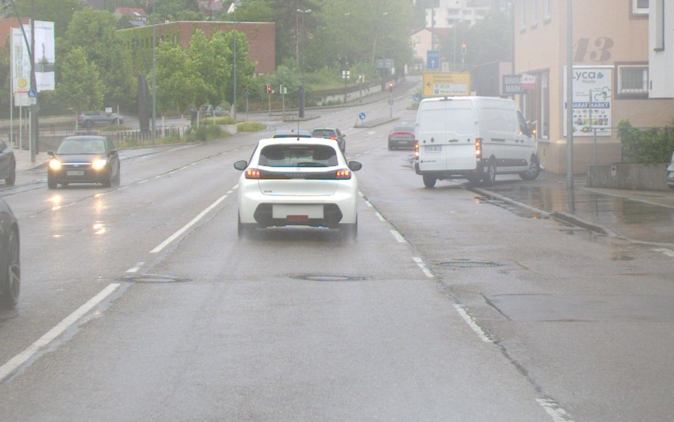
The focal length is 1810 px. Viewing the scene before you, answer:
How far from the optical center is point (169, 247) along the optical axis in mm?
23350

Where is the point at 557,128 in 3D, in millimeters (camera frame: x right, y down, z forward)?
(7581, -2825, 62379)

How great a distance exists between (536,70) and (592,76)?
760 centimetres

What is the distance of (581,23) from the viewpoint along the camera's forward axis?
57.3 m

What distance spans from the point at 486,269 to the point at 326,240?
497 cm

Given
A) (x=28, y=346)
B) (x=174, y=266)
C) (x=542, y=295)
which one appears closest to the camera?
(x=28, y=346)

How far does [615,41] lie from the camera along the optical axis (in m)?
57.3

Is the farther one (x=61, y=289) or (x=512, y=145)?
(x=512, y=145)

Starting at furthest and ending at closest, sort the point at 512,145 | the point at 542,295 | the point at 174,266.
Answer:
1. the point at 512,145
2. the point at 174,266
3. the point at 542,295

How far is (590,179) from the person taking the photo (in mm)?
47375

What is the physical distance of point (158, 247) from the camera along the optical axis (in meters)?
23.4

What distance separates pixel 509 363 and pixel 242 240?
1238cm

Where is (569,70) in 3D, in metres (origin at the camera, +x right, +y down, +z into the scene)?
(7.48, -4.49, 58.23)

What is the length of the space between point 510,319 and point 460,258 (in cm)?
673

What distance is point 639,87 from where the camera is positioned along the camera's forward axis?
188 ft

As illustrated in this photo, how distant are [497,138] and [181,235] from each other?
25.3 metres

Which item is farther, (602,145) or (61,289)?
(602,145)

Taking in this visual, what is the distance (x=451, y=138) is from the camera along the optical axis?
50.2 metres

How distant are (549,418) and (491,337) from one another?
13.0 ft

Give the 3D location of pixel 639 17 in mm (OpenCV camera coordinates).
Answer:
(9535, -6059, 57177)

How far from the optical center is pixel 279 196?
24572 millimetres

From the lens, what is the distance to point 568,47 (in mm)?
58710
